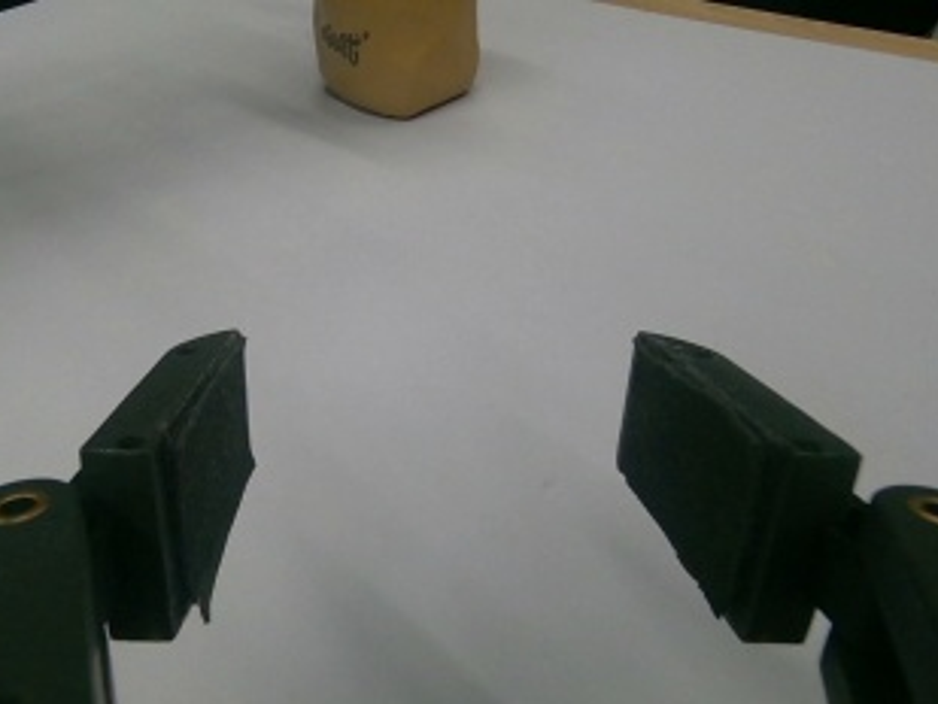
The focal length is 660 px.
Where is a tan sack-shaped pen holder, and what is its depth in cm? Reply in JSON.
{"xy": [396, 47], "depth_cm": 29.2}
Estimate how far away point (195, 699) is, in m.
0.136
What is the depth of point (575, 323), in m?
0.206
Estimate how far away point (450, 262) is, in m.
0.234
